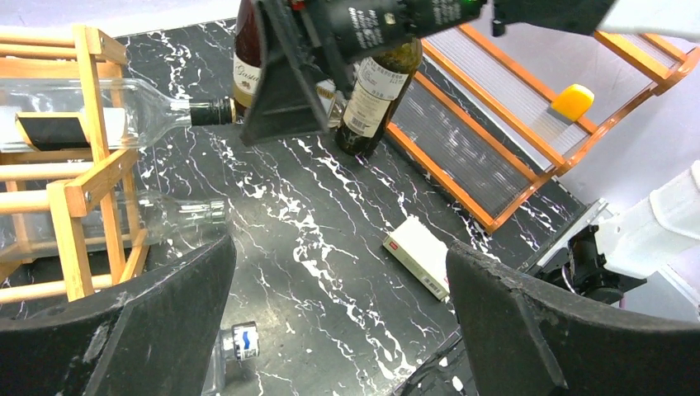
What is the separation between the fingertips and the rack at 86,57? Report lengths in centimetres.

It's 27.7 centimetres.

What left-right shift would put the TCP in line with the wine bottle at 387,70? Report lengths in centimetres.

Something like 6.0 centimetres to the right.

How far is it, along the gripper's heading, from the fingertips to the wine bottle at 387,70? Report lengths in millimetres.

346 millimetres.

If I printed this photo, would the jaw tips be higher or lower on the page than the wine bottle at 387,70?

In the photo, the jaw tips appear lower than the wine bottle at 387,70.

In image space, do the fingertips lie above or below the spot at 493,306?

In the image, the fingertips are above the spot at 493,306.

